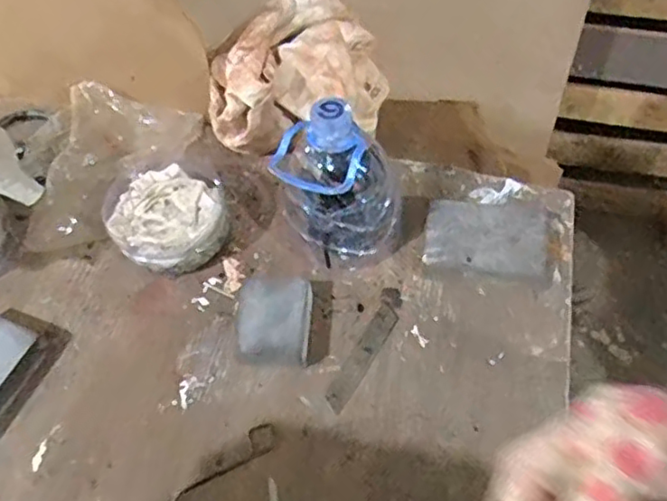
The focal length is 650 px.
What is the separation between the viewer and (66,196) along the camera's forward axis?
61.8 cm

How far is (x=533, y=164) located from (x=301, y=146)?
1.242 metres

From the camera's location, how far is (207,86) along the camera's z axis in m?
0.633

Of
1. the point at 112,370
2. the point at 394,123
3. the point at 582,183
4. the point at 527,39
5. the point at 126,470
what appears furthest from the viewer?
the point at 582,183

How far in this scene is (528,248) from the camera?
535mm

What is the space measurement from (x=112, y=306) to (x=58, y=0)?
308mm

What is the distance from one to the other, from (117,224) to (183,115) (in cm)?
16.4

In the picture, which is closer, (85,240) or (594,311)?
(85,240)

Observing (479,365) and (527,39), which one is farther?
(527,39)

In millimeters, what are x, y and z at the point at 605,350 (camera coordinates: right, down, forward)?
(631, 231, 1498)

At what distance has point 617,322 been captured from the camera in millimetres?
1520

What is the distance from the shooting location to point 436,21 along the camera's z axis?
4.698 feet

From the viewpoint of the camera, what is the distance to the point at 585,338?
1.504 m

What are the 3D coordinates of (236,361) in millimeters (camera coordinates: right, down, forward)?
(-78, 89, 518)

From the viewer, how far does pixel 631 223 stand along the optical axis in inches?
68.74

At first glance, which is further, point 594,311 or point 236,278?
point 594,311

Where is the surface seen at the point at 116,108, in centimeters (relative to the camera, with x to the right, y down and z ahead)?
(-22.2, -14.4, 66.0)

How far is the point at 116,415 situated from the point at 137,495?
6.9 cm

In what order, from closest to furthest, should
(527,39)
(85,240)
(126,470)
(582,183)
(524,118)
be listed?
(126,470)
(85,240)
(527,39)
(524,118)
(582,183)

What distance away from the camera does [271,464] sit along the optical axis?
1.545ft

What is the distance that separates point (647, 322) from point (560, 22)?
0.724 m

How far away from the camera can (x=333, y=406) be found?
49.3 cm

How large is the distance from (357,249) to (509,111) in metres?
1.102
